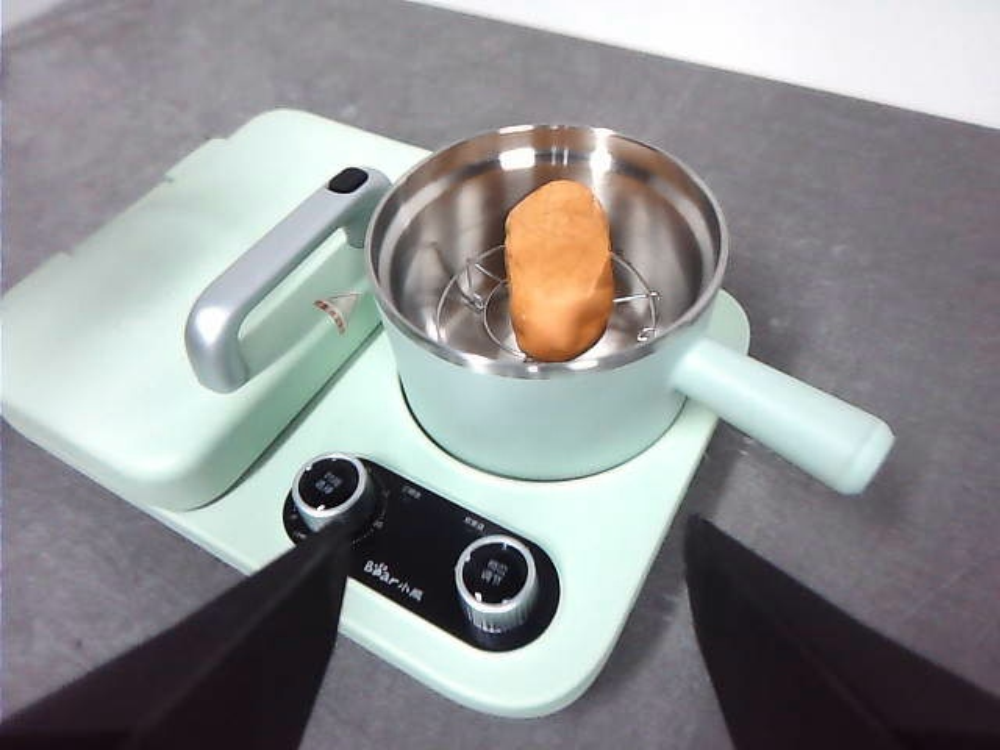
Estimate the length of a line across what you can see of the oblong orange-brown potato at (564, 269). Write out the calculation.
Physical size ~ 4.6 cm
Edge pixels: (507, 276), (612, 265)
Apparent size = sqrt((612 - 507)**2 + (276 - 265)**2) = 106 px
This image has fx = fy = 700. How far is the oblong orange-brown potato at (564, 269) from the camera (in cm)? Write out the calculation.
Depth = focal length * physical size / apparent size = 700 * 4.6 / 106 = 30.4 cm
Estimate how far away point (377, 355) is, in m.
0.381
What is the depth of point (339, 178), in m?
0.359
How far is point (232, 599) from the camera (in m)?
0.093
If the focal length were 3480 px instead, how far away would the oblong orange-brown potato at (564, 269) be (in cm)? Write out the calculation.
Depth = focal length * physical size / apparent size = 3480 * 4.6 / 106 = 151.0 cm
